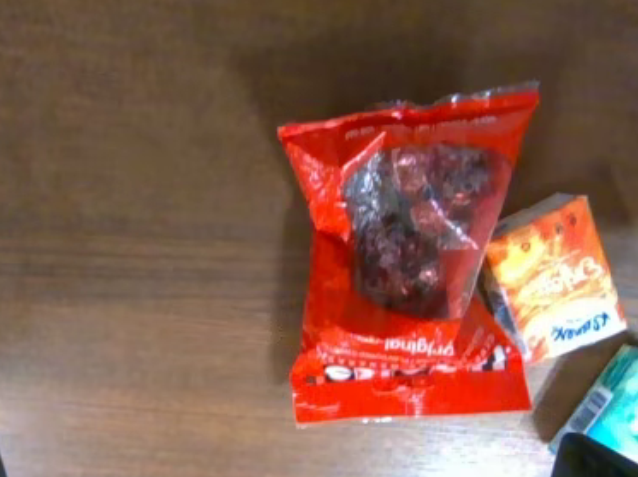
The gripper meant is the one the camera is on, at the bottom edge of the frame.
(1) Estimate the distance between the fingertips and the red pack at 409,354.
(a) 0.164 m
(b) 0.729 m
(c) 0.270 m
(d) 0.444 m
Solution: (a) 0.164 m
(2) Measure how far the orange pack at 549,288 is from the gripper's fingertips.
(a) 0.220 m
(b) 0.114 m
Solution: (a) 0.220 m
